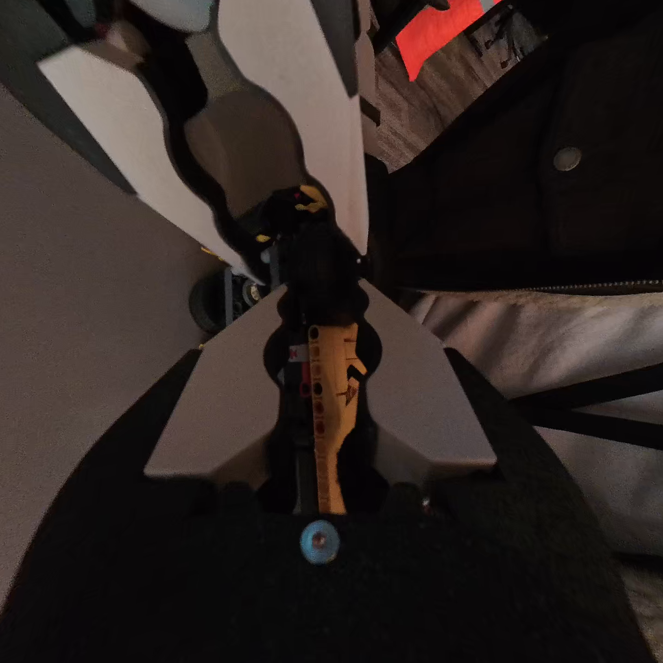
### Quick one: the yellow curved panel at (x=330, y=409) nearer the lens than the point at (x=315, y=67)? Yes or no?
No.

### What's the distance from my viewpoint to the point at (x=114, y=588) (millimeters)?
Around 47mm.

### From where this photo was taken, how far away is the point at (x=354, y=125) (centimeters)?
Around 9.9cm.

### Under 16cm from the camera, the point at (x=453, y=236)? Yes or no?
No.

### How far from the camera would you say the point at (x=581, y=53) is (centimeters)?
Around 21.9cm.

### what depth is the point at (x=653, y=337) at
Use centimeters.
Around 21.7cm.

